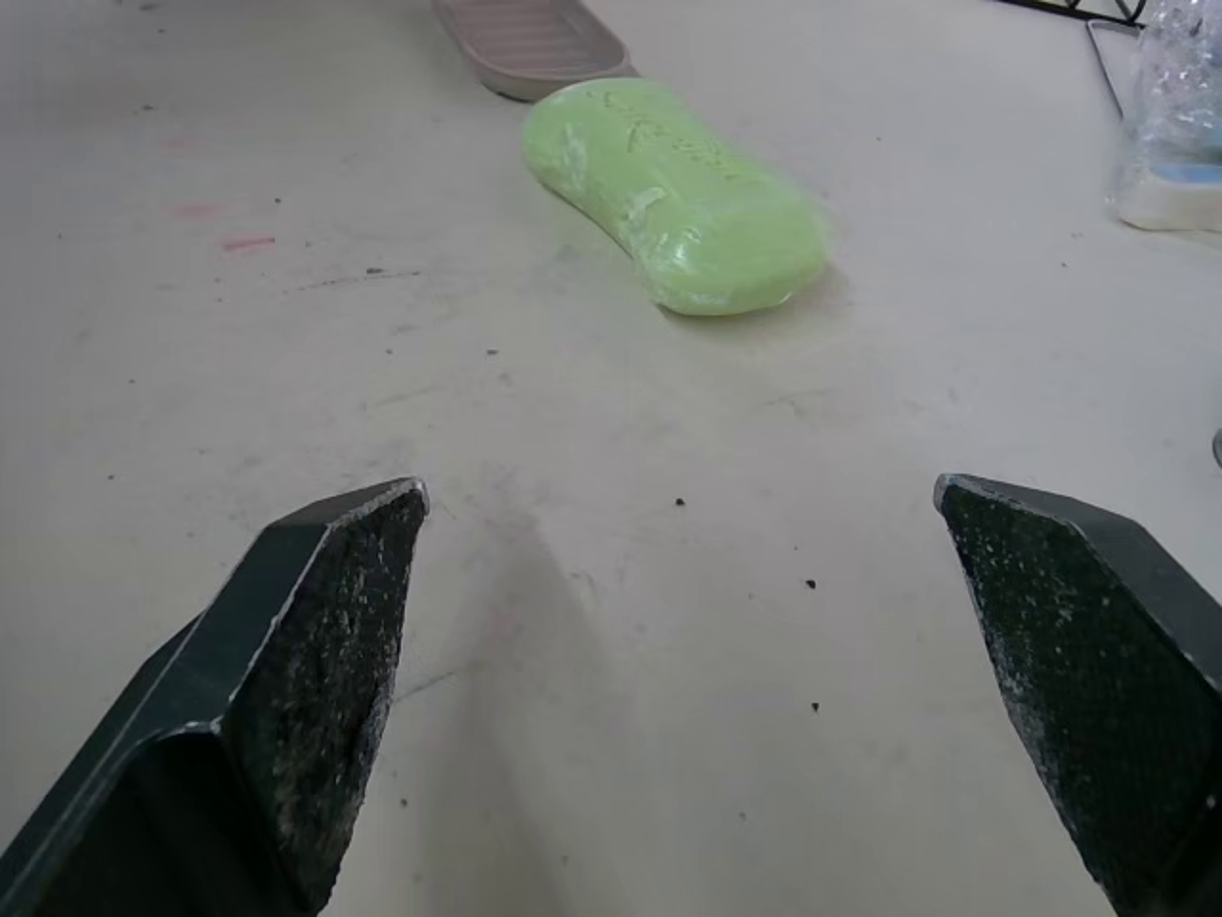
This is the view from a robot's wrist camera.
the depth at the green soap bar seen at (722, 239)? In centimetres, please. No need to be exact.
About 16 cm
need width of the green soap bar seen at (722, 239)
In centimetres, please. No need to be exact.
About 4 cm
